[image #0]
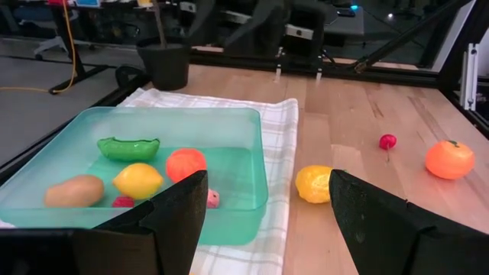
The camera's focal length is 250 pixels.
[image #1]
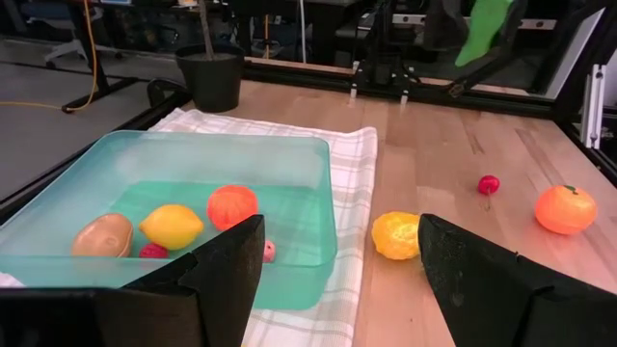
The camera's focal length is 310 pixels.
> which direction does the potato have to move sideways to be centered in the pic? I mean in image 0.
right
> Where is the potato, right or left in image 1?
left
